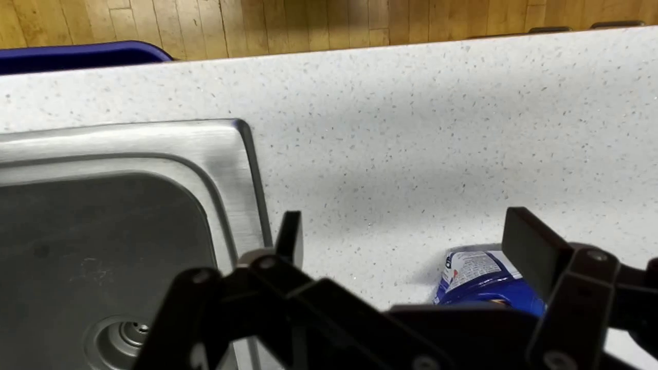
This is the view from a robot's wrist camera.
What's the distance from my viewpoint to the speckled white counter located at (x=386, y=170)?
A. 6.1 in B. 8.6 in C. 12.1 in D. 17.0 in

C

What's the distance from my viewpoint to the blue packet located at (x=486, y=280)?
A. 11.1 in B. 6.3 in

A

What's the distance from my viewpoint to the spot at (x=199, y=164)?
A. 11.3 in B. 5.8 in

A

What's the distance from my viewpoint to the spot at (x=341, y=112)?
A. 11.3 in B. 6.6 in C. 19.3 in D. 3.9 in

A

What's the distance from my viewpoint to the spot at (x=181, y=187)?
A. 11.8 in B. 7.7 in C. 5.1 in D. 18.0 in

A

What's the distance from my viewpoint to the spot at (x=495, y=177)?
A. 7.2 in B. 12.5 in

B

